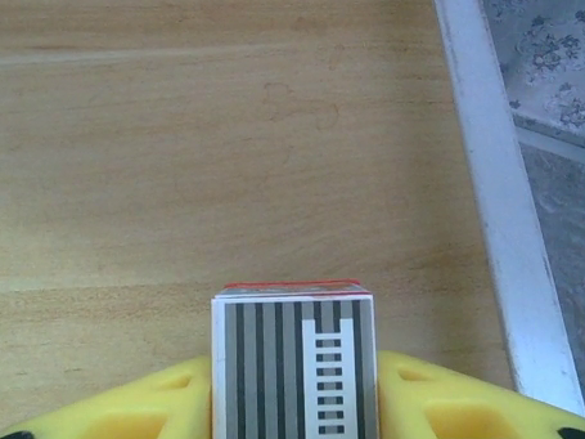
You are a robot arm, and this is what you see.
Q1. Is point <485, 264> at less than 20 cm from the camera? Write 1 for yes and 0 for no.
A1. 1

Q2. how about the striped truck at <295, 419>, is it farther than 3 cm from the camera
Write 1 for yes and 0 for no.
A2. 1

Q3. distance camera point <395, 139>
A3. 13.9 cm

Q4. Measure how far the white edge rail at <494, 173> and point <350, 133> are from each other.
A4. 4.3 cm

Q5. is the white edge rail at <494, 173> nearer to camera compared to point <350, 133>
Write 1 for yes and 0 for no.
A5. 1

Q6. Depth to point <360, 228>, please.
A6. 13.0 cm

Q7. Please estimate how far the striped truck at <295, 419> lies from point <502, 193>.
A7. 6.5 cm

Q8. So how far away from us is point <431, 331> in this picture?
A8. 12.2 cm

